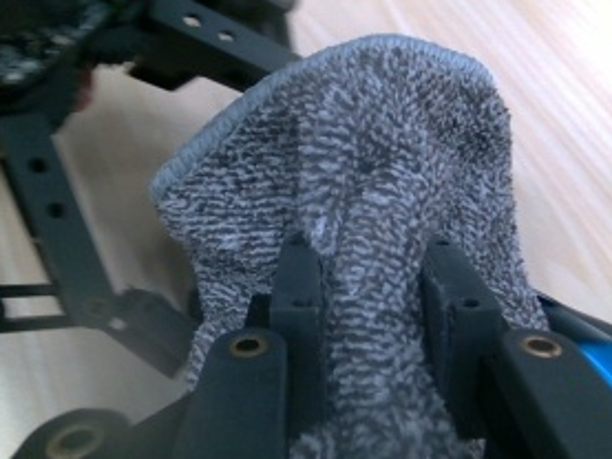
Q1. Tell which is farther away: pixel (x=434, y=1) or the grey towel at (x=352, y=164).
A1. pixel (x=434, y=1)

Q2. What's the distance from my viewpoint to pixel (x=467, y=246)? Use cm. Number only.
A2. 10.8

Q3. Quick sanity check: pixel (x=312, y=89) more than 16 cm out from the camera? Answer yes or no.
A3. No

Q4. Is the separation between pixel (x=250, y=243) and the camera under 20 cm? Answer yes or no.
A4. Yes

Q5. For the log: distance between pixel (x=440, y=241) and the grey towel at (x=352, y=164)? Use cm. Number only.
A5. 2.3

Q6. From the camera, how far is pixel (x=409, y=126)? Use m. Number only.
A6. 0.094

